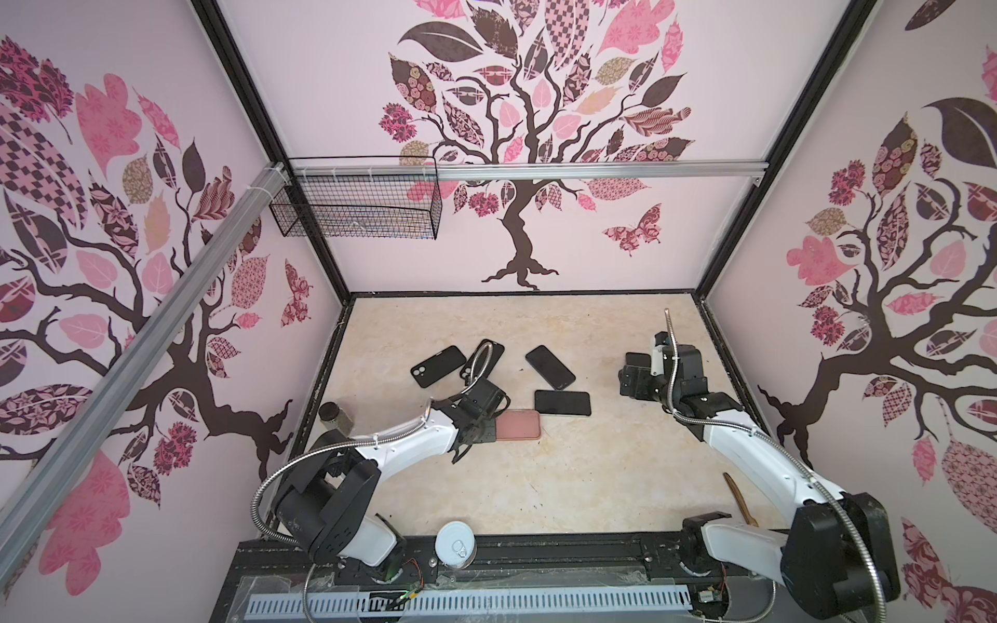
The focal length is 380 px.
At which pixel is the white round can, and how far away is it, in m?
(455, 544), 0.722 m
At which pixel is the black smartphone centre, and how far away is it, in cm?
(541, 358), 108.2 cm
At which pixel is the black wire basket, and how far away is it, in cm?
(401, 207), 82.1 cm
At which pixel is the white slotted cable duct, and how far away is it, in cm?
(673, 598), 71.9 cm
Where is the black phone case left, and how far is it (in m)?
(432, 369), 1.051 m
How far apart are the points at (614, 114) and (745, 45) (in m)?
0.604
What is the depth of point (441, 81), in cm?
80.5
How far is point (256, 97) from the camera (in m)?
0.794
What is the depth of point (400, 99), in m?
0.828
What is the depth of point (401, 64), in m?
0.773
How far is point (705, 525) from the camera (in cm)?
65.0
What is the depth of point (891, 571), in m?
0.411
